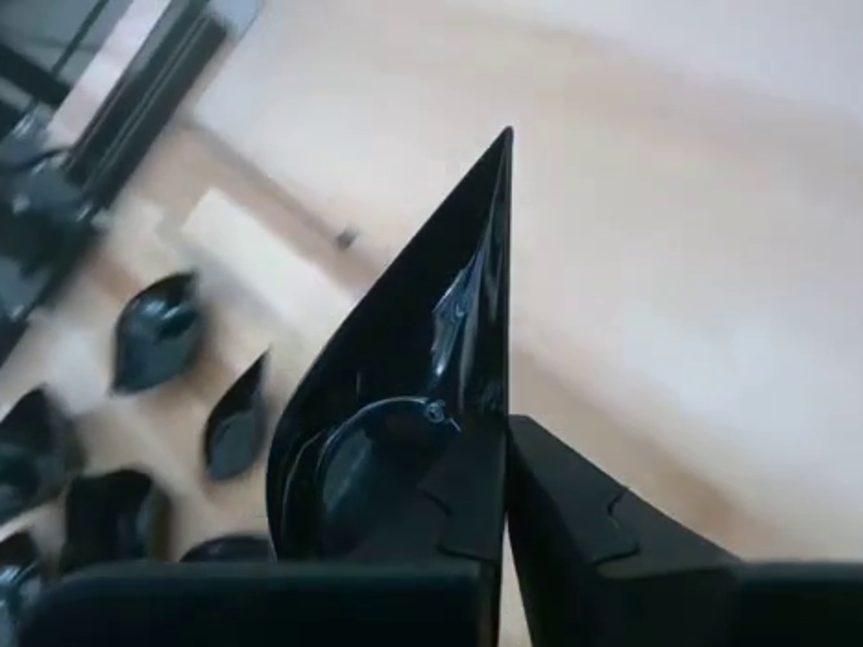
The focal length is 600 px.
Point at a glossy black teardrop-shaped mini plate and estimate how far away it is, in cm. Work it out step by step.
Position in the image: (159, 322)
Endpoints: (158, 281), (158, 385)
Size in the image = 385 - 281 = 104 px
Actual size ≈ 7.8 cm
Distance = focal length × actual size / size in the image = 600 × 7.8 / 104 = 45.0 cm
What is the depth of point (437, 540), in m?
0.062
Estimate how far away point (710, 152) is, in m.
0.336
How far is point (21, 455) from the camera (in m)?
0.466
